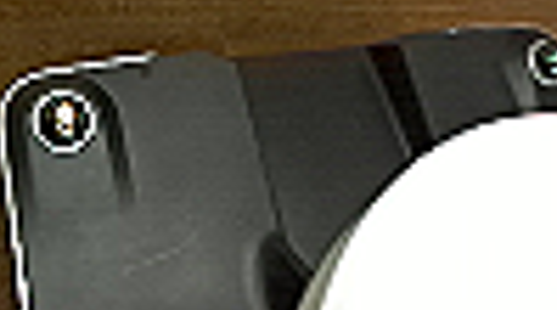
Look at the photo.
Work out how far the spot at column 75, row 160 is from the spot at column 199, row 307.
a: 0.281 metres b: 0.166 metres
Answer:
b
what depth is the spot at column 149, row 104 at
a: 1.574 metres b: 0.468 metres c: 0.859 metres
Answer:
b
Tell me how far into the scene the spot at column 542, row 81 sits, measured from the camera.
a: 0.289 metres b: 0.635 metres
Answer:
b
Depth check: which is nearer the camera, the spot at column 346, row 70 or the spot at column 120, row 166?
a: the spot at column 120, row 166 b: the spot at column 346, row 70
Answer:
a
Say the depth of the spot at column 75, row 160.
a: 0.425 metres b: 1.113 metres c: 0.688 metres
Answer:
a
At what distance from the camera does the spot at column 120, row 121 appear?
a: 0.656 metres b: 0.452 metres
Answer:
b
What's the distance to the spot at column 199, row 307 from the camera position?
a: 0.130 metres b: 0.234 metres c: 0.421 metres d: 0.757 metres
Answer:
c
